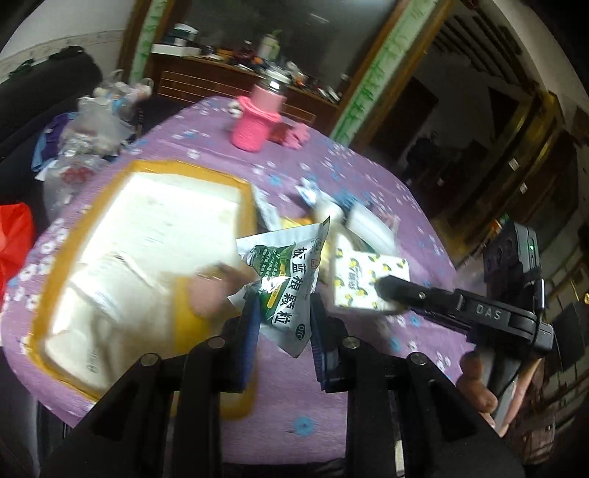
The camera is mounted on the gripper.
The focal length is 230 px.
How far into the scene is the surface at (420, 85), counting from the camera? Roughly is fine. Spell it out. three thousand sixty-six millimetres
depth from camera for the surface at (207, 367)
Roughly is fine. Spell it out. sixty-four millimetres
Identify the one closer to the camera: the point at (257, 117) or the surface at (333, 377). the surface at (333, 377)
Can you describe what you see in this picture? I see a cluttered table in a room, with my black gripper at a shiny packet and a person's hand holding another black gripper at the right.
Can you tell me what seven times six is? Forty-two
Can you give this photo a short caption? Two grippers over a cluttered table
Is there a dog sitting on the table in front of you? No, there's no dog on the table.
